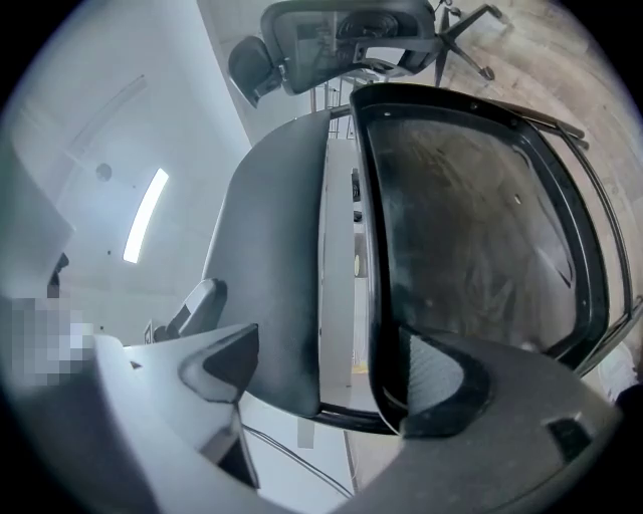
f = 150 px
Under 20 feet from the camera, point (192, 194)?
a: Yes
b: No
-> a: Yes
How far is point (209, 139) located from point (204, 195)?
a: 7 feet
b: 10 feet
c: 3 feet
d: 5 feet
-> d: 5 feet
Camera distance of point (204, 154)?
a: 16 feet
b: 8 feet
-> b: 8 feet
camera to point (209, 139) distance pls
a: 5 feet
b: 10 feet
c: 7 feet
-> c: 7 feet
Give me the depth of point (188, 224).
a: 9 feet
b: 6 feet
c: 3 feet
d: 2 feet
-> a: 9 feet
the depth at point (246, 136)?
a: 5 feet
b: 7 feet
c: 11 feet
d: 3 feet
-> b: 7 feet
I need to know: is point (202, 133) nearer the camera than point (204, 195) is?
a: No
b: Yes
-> b: Yes
